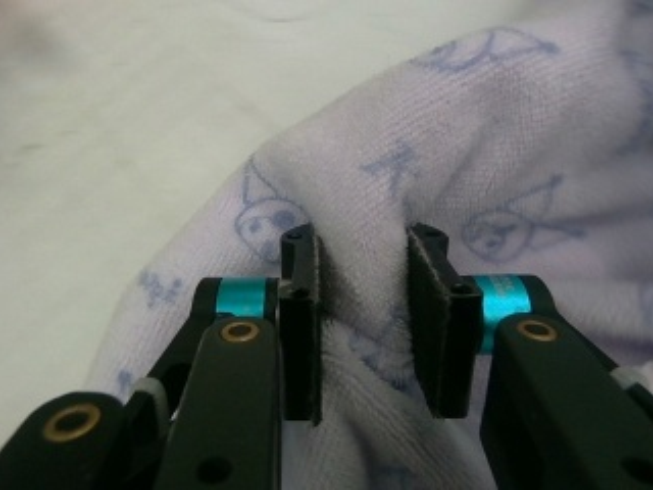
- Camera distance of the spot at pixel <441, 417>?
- Roughly 79 millimetres from the viewpoint.
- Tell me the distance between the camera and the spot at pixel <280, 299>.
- It's about 75 millimetres away.
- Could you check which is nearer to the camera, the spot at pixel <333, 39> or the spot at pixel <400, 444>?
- The spot at pixel <400, 444>, it seems.
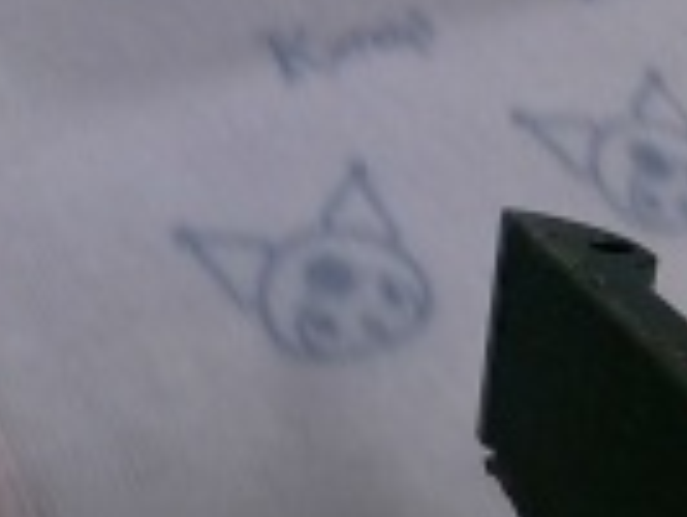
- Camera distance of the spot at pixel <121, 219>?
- Roughly 121 millimetres from the viewpoint.
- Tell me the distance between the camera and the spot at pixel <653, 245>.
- It's about 158 millimetres away.
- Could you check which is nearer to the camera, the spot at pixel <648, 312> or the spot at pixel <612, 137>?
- The spot at pixel <648, 312>, it seems.
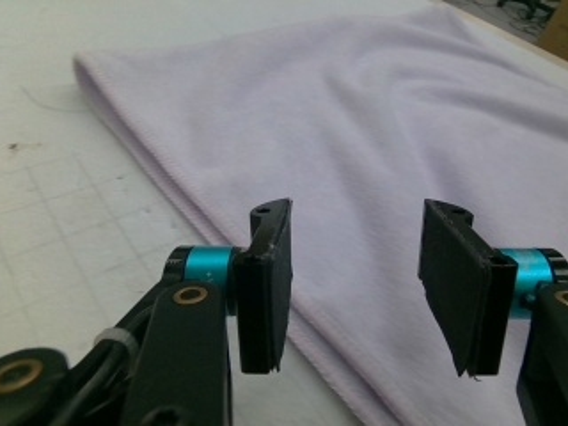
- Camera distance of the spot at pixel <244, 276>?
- Roughly 74 millimetres from the viewpoint.
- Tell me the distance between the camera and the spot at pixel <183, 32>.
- It's about 305 millimetres away.
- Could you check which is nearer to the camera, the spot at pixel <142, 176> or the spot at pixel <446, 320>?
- The spot at pixel <446, 320>, it seems.
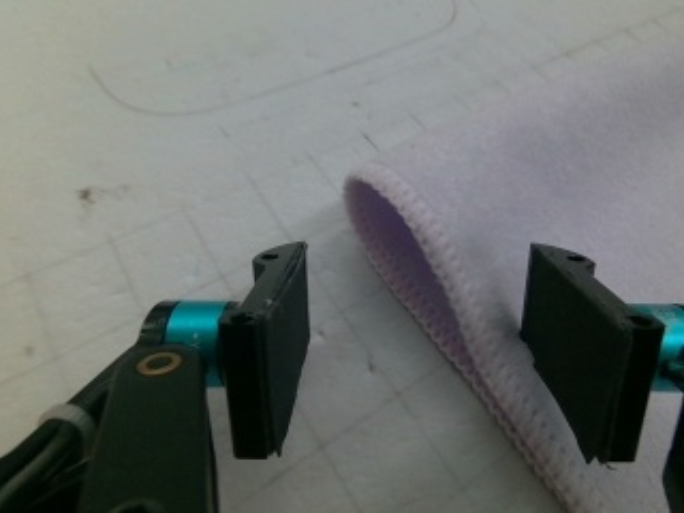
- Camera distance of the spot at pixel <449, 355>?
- Roughly 105 millimetres from the viewpoint.
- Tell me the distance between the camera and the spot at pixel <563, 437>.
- It's about 82 millimetres away.
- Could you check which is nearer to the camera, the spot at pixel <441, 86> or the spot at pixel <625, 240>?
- The spot at pixel <625, 240>, it seems.
